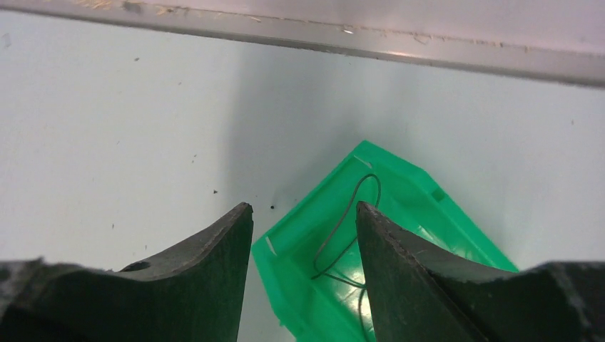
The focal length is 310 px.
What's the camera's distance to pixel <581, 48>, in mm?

approximately 260 millimeters

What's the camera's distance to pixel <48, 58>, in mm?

approximately 292 millimeters

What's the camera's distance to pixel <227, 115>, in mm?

approximately 275 millimeters

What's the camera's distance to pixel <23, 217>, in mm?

approximately 279 millimeters

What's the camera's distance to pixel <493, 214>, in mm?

approximately 251 millimeters

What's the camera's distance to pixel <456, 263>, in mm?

approximately 75 millimeters

